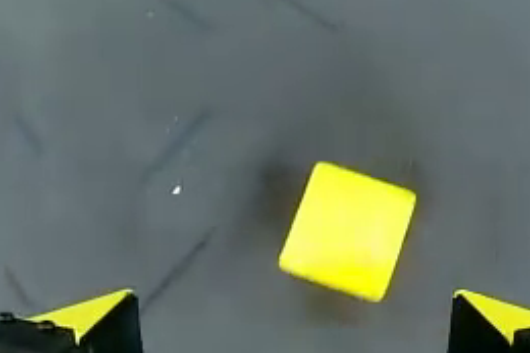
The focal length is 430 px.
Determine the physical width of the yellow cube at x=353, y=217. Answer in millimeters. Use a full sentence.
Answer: The width across the yellow cube at x=353, y=217 works out to 29 millimeters.
